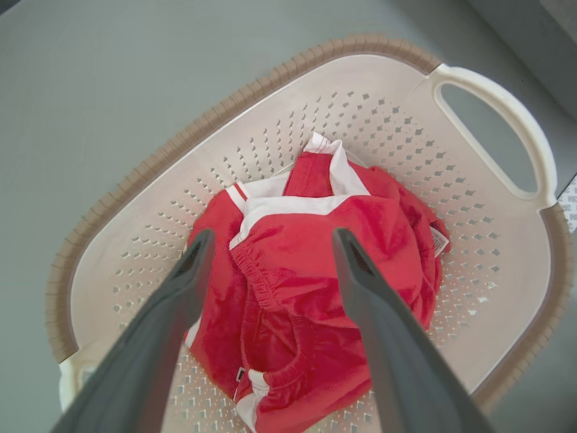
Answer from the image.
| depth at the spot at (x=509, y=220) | 19.9 centimeters |
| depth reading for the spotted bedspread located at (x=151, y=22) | Can't see any spotted bedspread |
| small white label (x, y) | (x=439, y=240) |
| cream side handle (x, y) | (x=499, y=132) |
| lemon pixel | Not found |
